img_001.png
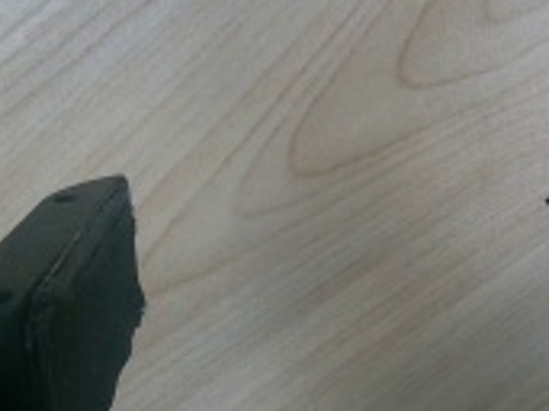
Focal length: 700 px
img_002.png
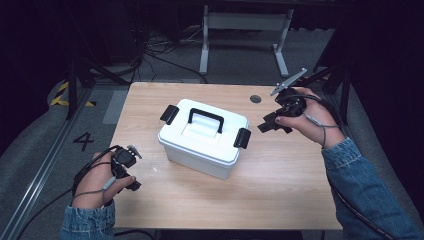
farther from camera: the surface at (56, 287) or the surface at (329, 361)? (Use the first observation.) the surface at (329, 361)
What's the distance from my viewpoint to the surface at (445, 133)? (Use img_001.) approximately 6 in
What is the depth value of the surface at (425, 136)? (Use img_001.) approximately 6 in
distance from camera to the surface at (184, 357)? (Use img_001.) approximately 6 in
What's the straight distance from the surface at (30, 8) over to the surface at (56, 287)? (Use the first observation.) approximately 3 in
